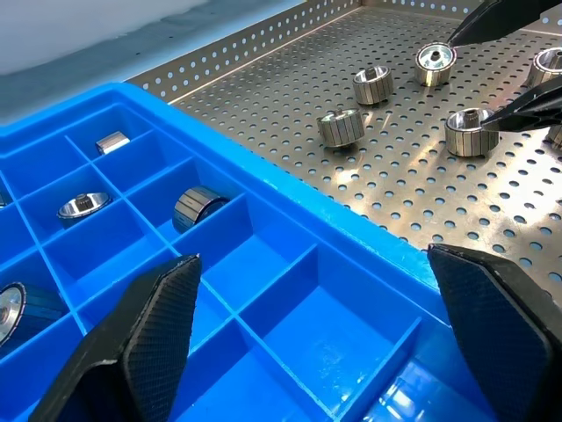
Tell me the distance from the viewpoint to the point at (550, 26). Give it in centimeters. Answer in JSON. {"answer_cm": 39.3}
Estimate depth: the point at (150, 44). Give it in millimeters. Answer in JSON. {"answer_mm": 502}
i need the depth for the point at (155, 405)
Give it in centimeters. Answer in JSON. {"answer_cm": 6.8}
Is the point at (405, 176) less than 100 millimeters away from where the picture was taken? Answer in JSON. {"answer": false}
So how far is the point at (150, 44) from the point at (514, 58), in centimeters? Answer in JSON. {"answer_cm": 47.7}
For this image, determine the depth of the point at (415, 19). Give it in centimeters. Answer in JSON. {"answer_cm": 51.1}
